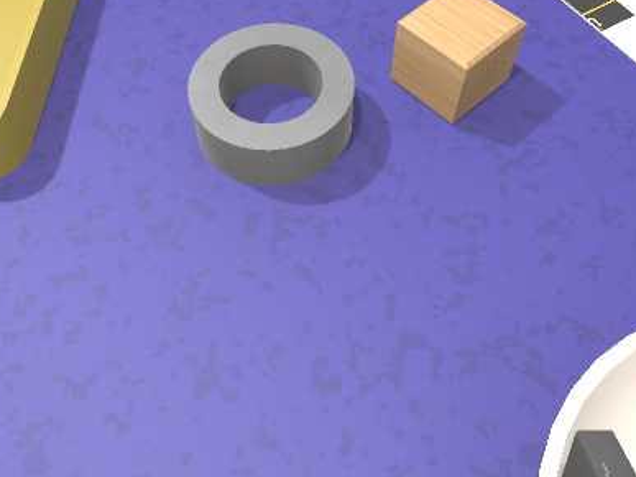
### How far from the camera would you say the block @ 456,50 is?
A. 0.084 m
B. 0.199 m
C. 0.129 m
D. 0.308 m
B.

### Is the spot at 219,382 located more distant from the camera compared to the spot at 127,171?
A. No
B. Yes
A.

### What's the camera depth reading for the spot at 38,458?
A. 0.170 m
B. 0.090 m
A.

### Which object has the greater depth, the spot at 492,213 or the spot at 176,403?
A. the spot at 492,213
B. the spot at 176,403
A.

